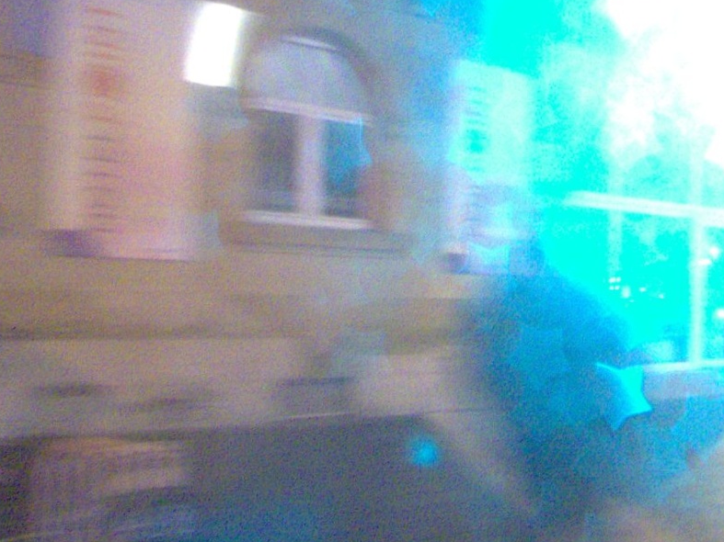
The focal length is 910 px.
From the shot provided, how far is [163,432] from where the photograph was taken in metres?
7.94

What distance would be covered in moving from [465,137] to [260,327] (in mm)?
3001

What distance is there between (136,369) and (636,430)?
460 centimetres

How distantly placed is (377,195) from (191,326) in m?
2.33

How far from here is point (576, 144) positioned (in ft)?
34.7

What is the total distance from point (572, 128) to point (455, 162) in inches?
68.2

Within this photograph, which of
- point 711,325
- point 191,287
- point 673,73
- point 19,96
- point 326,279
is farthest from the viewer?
point 711,325

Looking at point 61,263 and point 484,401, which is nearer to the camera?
point 61,263

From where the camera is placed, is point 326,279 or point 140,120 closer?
point 140,120

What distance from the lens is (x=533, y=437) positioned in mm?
8002

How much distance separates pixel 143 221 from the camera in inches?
318

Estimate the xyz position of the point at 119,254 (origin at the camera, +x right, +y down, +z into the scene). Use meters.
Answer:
(-1.96, -0.12, 7.95)

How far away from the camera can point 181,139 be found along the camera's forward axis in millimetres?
8210

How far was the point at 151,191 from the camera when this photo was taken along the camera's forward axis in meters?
8.09

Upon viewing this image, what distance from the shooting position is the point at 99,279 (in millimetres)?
7881

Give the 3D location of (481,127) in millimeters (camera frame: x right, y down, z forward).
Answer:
(1311, -1500, 9863)

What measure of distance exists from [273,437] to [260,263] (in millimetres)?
1590

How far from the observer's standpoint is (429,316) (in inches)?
376

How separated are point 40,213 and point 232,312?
1739mm

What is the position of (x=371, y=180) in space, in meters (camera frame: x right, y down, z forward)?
(0.12, -0.89, 9.47)

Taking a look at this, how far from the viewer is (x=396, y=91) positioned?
30.6 feet

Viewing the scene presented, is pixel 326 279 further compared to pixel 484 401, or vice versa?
pixel 484 401

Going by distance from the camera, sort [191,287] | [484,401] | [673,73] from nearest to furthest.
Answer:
[673,73], [191,287], [484,401]
